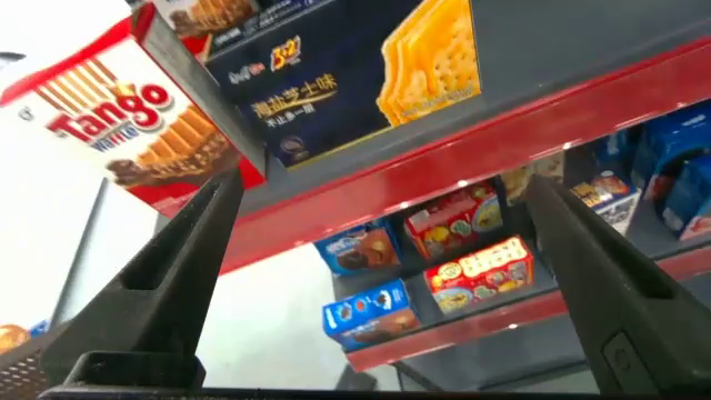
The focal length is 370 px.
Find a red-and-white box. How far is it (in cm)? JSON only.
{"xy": [127, 101], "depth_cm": 22.0}
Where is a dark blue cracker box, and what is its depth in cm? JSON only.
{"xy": [367, 318], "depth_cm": 54.6}
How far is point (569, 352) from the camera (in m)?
0.870
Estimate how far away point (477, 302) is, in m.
0.574
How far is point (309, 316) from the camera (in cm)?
127.6
